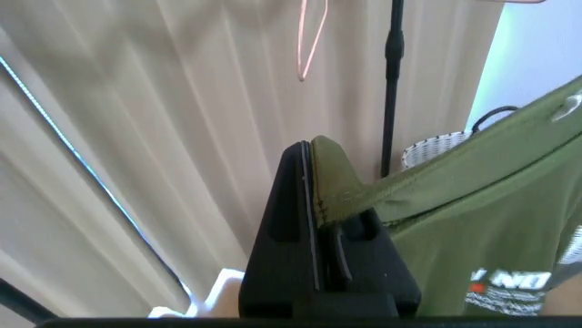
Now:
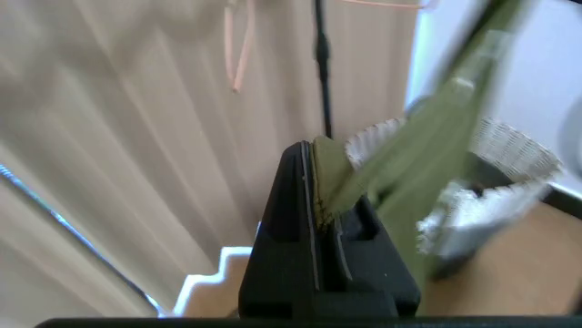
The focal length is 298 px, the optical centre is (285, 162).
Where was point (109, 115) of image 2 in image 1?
[167, 97]
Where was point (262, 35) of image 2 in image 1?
[328, 27]
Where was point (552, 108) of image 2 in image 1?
out of view
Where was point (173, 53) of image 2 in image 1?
[236, 39]
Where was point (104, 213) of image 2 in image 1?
[151, 195]
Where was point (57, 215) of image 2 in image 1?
[109, 192]
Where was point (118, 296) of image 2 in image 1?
[155, 279]
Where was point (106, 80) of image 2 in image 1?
[169, 62]
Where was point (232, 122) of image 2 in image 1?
[285, 117]
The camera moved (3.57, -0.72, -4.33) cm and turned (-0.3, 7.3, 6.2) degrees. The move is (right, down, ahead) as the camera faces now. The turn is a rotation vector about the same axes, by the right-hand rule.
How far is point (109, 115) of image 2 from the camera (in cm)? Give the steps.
Same point in image 1: (167, 97)
Lens distortion: small
Corrected for the turn = (167, 97) rotated by (0.3, -7.3, -6.2) degrees = (113, 107)
Parallax in y = 107 - 115 = -8 px, too small to triangulate
Depth ≈ 63.4 cm
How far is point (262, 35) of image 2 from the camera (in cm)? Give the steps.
Same point in image 1: (328, 27)
Lens distortion: small
Corrected for the turn = (328, 27) rotated by (0.3, -7.3, -6.2) degrees = (275, 24)
Parallax in x = 275 - 262 = 13 px
Pixels from centre = 275 - 285 = -10 px
Depth = (focal length × move right - pixels from centre × move ahead) / parallax = (298 × 3.57 - (-10) × (-4.33)) / 13 = (1063.86 - 43.3) / 13 = 1020.56 / 13 = 78.5 cm
